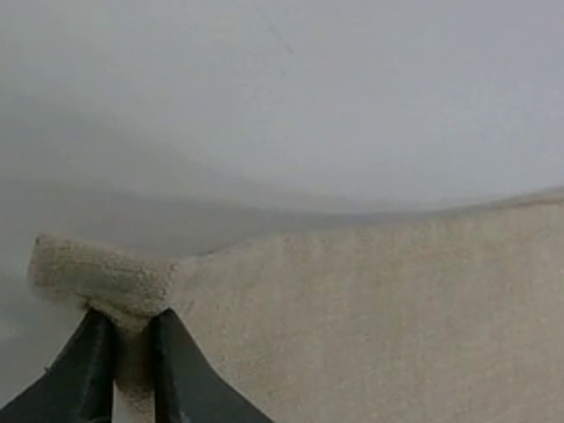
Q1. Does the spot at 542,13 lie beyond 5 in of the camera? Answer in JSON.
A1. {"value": true}

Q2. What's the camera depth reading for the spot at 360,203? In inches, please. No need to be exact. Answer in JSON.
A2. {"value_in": 9}

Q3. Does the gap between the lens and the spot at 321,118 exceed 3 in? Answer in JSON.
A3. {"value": true}

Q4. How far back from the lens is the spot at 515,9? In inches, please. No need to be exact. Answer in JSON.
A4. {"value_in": 11}

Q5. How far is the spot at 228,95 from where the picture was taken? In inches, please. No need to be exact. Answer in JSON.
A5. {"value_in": 8}

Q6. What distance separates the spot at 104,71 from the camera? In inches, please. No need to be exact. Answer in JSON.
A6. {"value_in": 7}

